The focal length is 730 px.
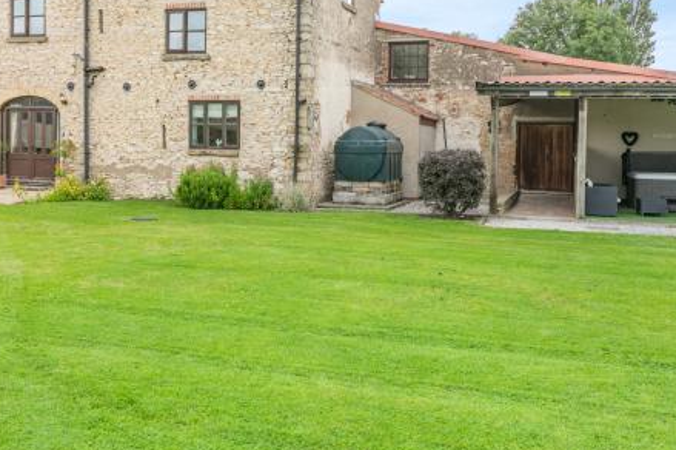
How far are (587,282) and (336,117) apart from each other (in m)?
11.6

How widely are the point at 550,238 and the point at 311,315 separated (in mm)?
7168

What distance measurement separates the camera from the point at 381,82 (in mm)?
23445

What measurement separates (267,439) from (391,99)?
1746 centimetres

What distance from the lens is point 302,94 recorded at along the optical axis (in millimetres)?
17845

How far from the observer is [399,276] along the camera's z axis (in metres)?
9.47

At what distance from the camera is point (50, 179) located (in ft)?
66.7

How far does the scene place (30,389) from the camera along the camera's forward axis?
525cm

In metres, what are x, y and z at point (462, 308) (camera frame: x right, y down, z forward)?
(1.32, 0.89, 7.82)

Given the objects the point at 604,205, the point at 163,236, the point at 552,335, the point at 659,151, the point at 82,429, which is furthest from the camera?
the point at 659,151

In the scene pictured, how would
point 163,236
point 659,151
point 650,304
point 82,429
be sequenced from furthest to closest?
point 659,151 → point 163,236 → point 650,304 → point 82,429

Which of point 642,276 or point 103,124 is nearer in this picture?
point 642,276

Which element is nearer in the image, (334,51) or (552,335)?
(552,335)

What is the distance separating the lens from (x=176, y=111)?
747 inches

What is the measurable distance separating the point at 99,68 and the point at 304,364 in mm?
15676

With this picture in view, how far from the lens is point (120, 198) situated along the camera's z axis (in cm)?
1953

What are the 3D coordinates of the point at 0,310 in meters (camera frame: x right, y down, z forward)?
(-3.44, 0.87, 7.37)

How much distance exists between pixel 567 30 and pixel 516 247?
32.9 meters

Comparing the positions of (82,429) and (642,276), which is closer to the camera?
(82,429)

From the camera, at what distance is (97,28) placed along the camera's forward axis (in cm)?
1929

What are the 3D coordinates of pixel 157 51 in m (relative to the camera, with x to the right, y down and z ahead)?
(-4.78, -4.59, 18.95)

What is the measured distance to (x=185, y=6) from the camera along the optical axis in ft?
61.0

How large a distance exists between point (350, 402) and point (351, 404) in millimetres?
29
